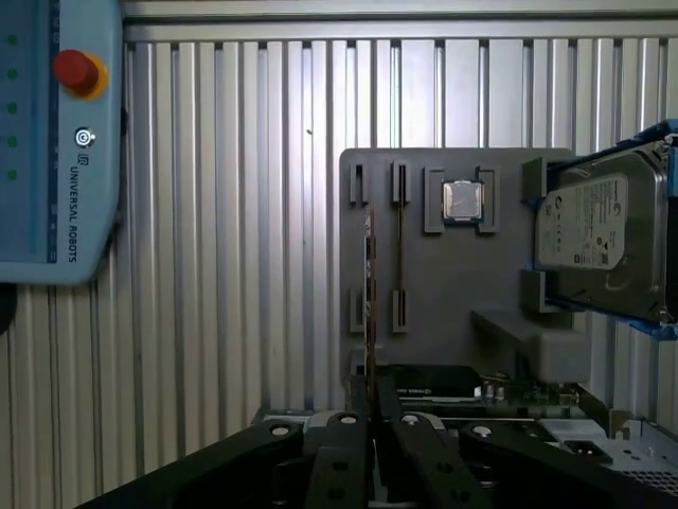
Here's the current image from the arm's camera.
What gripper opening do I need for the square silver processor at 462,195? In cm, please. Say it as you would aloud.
three centimetres
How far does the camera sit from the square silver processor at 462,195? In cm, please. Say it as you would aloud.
thirty-six centimetres
